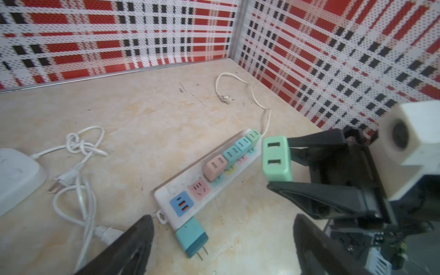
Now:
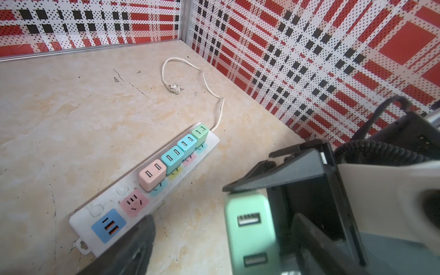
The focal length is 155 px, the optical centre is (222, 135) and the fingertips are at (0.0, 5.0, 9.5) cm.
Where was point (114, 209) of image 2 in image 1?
[185, 191]
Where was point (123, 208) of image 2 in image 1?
[191, 192]
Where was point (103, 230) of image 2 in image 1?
[178, 207]
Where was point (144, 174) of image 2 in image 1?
[211, 164]
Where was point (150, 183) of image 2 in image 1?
[214, 174]
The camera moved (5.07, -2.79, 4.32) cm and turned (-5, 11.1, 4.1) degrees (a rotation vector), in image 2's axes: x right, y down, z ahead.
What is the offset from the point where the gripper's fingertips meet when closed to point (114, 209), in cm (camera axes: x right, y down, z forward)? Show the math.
Match in image 1: (185, 191)
Lens distortion: small
Without the rotation = (185, 191) rotated by (5, -11.1, -4.1) degrees = (157, 183)
Disparity in x = 157 - 114 = 43 px
Pixels from centre = 157 - 222 = -65 px
Depth = (focal length × move right - pixels from centre × move ahead) / disparity = (155 × 5.07 - (-65) × 4.32) / 43 = (785.85 - (-280.8)) / 43 = 1066.65 / 43 = 24.8 cm
Right of the camera ≈ -17.2 cm
Down from the camera ≈ 11.1 cm
Offset = (right, down, depth) - fingertips = (-17.2, 11.1, 24.8) - (0.0, 5.0, 9.5) = (-17.2, 6.1, 15.3) cm
Between the fingers? no
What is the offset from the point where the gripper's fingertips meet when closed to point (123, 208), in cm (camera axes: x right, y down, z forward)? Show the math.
Match in image 1: (191, 192)
Lens distortion: small
Without the rotation = (191, 192) rotated by (5, -11.1, -4.1) degrees = (163, 183)
Disparity in x = 163 - 123 = 40 px
Pixels from centre = 163 - 222 = -59 px
Depth = (focal length × move right - pixels from centre × move ahead) / disparity = (155 × 5.07 - (-59) × 4.32) / 40 = (785.85 - (-254.88)) / 40 = 1040.73 / 40 = 26.0 cm
Right of the camera ≈ -16.6 cm
Down from the camera ≈ 11.4 cm
Offset = (right, down, depth) - fingertips = (-16.6, 11.4, 26.0) - (0.0, 5.0, 9.5) = (-16.6, 6.4, 16.5) cm
Between the fingers? no
